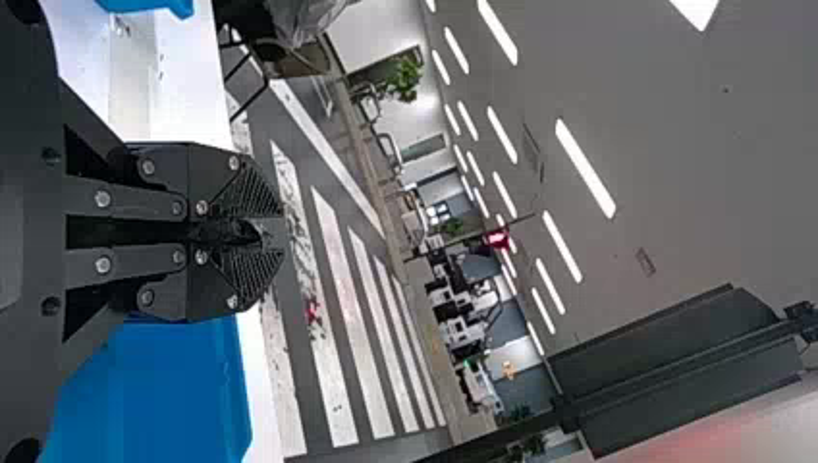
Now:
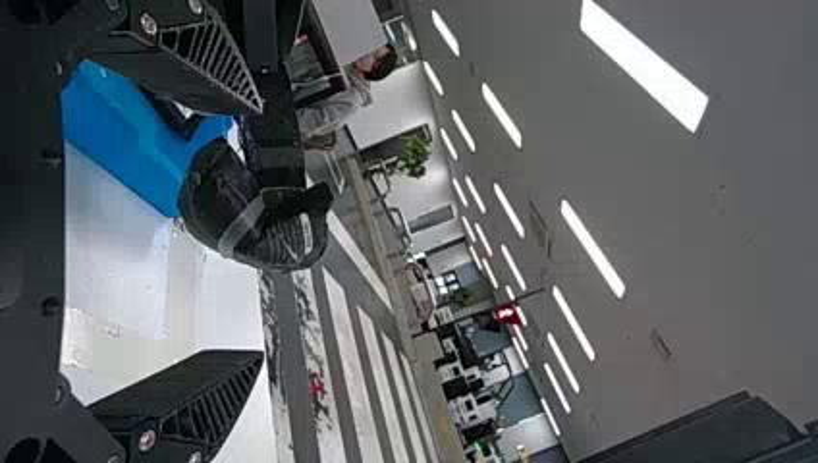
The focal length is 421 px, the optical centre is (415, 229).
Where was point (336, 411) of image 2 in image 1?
[329, 324]
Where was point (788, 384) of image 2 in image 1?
[765, 291]
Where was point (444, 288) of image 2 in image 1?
[436, 218]
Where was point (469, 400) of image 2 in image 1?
[459, 322]
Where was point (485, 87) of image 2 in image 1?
[480, 0]
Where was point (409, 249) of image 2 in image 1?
[400, 177]
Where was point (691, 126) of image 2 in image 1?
[700, 24]
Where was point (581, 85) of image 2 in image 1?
out of view
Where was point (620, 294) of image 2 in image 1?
[610, 214]
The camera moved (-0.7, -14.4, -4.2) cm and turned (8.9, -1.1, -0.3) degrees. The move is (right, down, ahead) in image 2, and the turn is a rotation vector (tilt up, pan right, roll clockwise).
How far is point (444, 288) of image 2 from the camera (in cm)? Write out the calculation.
In image 1: (436, 218)
Lens distortion: small
Corrected for the turn = (436, 218) rotated by (-8.9, 1.1, 0.3) degrees = (444, 284)
Shift in y = 284 − 288 = -4 px, too small to triangulate
Estimated depth ≈ 821.3 cm
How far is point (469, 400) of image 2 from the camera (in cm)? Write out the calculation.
In image 1: (459, 322)
Lens distortion: small
Corrected for the turn = (459, 322) rotated by (-8.9, 1.1, 0.3) degrees = (469, 394)
Shift in y = 394 − 400 = -6 px, too small to triangulate
Estimated depth ≈ 881.7 cm
